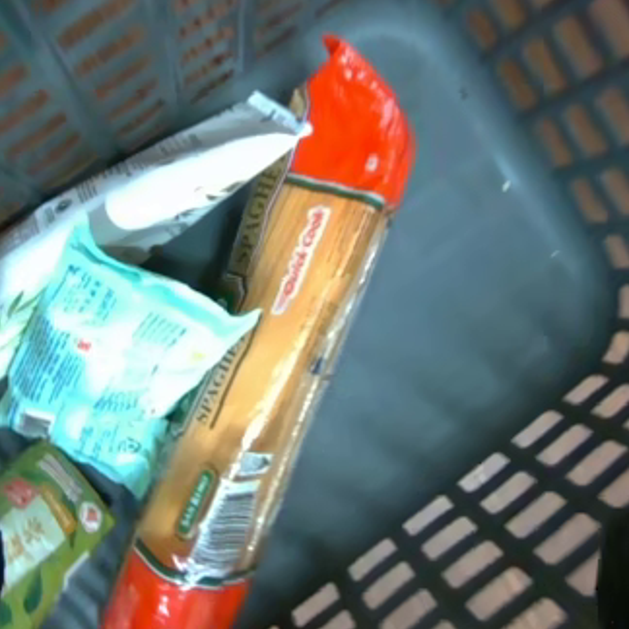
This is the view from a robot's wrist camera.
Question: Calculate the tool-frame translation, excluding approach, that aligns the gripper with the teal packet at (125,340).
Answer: left: 6.8 cm, down: 5.2 cm

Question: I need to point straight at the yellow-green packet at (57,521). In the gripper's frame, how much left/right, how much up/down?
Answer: left: 10.1 cm, down: 12.6 cm

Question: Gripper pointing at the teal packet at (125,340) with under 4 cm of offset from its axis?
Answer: no

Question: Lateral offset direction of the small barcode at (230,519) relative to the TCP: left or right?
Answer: left

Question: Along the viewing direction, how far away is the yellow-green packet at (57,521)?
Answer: approximately 27.3 cm

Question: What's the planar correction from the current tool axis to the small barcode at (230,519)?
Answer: left: 2.6 cm, down: 12.7 cm

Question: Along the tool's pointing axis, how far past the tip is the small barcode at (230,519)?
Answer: approximately 13.9 cm

